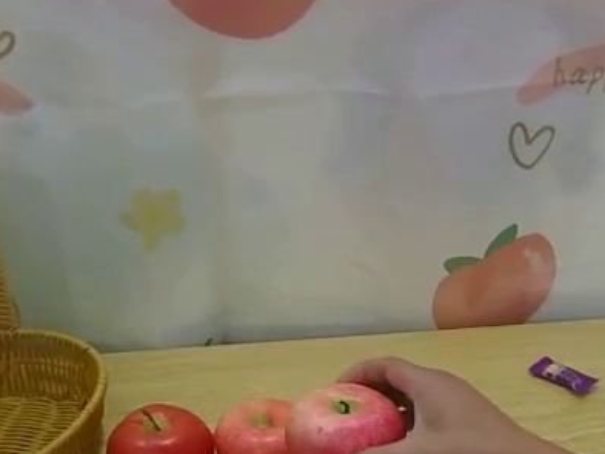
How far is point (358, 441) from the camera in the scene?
17.11 inches

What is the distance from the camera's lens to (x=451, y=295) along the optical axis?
0.781 meters

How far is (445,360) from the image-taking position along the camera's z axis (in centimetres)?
73.8

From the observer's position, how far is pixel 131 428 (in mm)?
527

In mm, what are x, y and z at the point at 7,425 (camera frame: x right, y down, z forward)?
(-265, 197, 610)

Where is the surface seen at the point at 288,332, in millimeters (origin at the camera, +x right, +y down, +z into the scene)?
(-15, 132, 786)

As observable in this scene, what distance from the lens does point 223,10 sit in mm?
615

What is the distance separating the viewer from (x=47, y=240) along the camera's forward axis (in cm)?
67.3

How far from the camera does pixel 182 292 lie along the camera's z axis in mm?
733

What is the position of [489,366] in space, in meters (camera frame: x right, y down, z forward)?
(0.190, 0.158, 0.723)

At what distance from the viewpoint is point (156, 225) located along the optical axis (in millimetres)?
682

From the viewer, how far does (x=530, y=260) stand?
2.620 feet
